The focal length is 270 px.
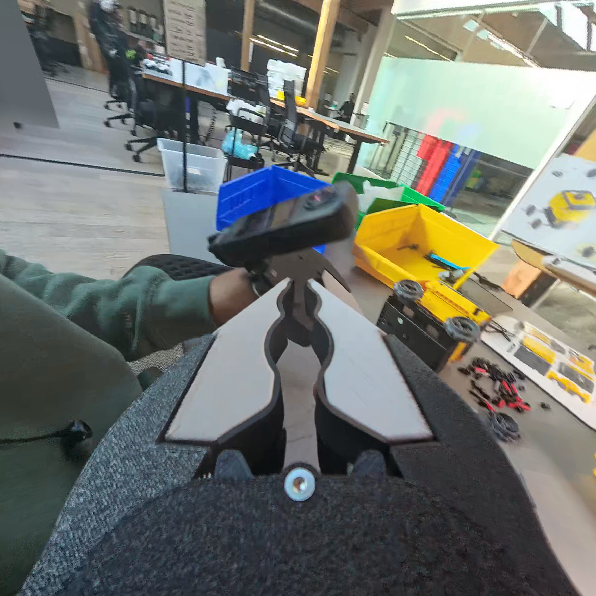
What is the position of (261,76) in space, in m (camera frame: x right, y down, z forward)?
(-0.500, -3.124, 3.990)

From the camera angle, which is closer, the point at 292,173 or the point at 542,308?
the point at 292,173

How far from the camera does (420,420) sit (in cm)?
6.6

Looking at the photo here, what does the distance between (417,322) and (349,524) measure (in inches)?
13.58

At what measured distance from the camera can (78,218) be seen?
71.04 inches

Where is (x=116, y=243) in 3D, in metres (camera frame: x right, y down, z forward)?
(-1.091, -0.326, 1.686)

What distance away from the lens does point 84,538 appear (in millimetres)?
47

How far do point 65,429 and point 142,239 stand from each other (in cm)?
190.4

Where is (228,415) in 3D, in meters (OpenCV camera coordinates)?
(-0.017, 0.030, 0.068)

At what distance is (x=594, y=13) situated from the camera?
2.979m

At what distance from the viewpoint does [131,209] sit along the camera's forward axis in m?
2.061

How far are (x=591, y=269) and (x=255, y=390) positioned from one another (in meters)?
0.507

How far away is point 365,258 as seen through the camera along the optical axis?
1.786 ft

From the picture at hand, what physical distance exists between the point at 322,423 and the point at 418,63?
649.5 centimetres

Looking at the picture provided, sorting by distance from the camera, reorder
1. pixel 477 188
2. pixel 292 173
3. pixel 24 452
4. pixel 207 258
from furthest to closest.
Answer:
pixel 477 188 → pixel 292 173 → pixel 207 258 → pixel 24 452

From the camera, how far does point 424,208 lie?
2.314ft

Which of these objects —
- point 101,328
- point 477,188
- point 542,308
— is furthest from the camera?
point 477,188

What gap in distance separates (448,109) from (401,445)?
568.9cm

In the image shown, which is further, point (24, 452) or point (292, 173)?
point (292, 173)

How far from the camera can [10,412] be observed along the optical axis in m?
0.137

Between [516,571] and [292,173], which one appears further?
[292,173]

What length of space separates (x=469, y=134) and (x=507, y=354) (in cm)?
493.0

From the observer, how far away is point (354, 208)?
7.17 inches
